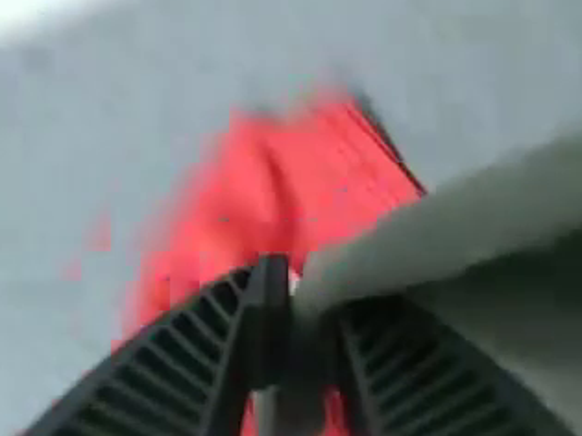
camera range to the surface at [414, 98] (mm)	423
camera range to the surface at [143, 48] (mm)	551
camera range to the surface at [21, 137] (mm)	585
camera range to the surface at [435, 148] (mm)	407
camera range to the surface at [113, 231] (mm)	507
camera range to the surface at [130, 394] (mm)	101
